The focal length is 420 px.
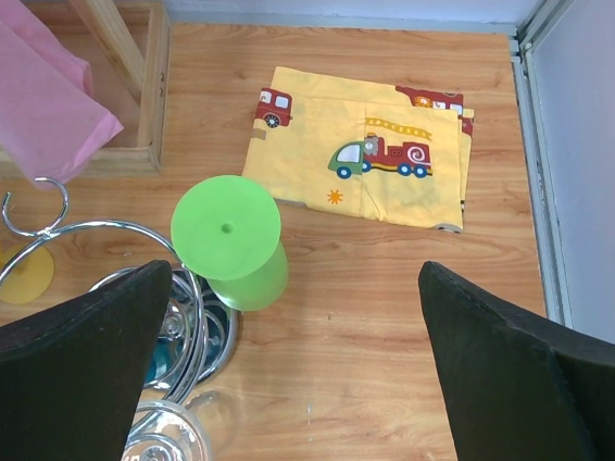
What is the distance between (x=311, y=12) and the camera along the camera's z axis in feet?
2.095

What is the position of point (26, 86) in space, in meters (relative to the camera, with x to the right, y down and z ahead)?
(-0.207, -0.106, 0.308)

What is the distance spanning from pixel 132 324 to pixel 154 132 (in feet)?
1.538

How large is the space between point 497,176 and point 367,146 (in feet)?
0.596

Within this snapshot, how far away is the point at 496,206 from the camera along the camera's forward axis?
55.7 cm

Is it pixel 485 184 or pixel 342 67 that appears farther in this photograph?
pixel 342 67

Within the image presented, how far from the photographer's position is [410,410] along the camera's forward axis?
0.491m

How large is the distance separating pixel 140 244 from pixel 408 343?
0.352 m

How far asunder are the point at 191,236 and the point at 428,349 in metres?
0.342

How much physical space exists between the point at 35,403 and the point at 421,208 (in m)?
0.510

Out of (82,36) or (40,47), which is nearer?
(40,47)

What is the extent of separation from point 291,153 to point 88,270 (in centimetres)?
29.3

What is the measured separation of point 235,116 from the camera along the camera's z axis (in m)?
0.583

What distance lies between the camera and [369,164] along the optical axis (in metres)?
0.554

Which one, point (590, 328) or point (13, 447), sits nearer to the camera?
point (13, 447)

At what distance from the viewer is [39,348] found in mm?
80

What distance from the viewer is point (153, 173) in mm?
551

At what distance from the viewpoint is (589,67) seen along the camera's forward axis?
528 mm

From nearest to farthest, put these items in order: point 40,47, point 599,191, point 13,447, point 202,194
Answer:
point 13,447 < point 202,194 < point 40,47 < point 599,191

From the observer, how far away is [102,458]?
0.104m

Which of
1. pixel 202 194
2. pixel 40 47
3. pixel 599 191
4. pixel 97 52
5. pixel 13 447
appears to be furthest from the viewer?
pixel 97 52

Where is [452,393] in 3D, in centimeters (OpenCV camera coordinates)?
(4.1, 4.6, 11.9)

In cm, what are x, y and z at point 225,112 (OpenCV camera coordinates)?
(-11.4, -16.4, 58.5)
